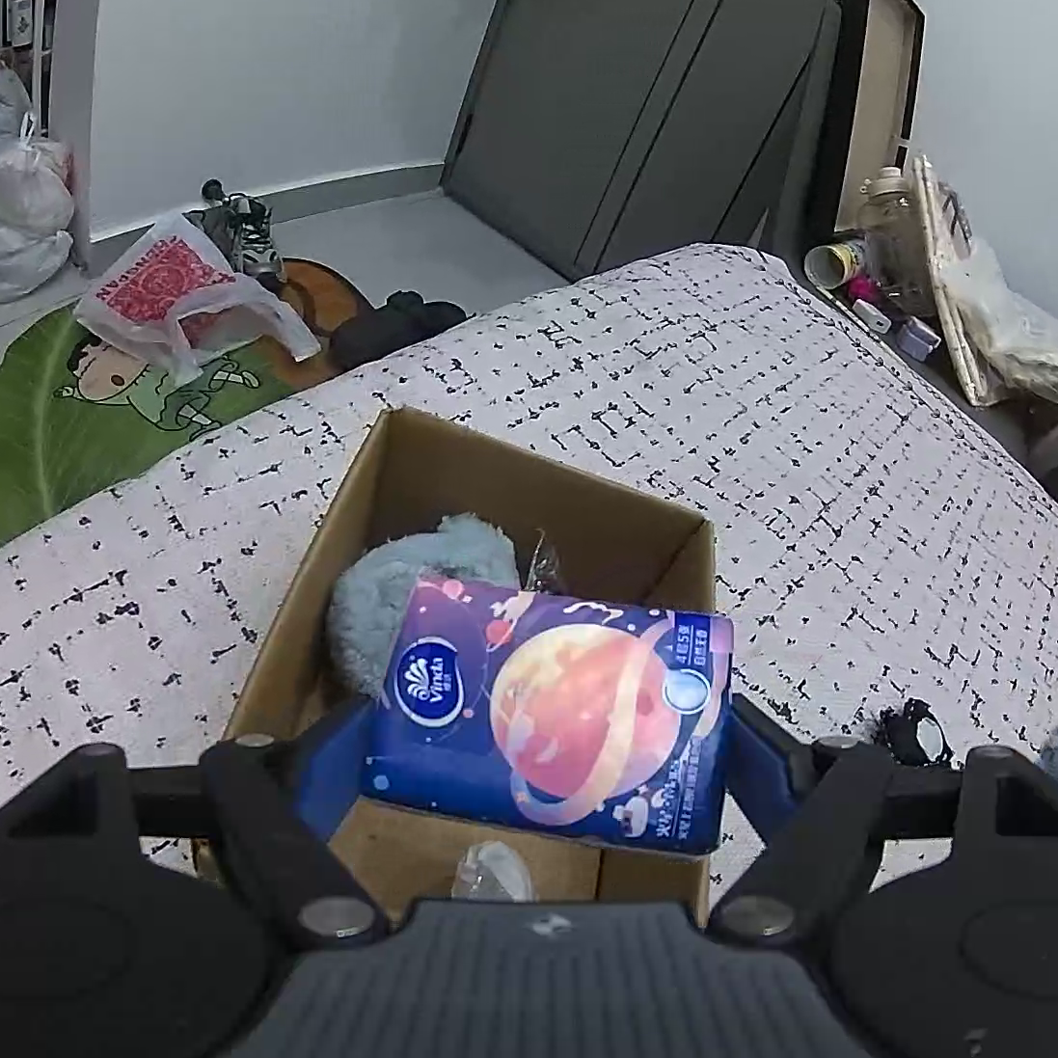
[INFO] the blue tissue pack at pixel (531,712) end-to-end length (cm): 6
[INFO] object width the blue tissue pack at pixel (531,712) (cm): 4
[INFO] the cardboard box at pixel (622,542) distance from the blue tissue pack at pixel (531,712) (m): 0.21
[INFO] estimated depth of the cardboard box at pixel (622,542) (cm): 33
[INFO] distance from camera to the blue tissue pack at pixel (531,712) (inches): 5
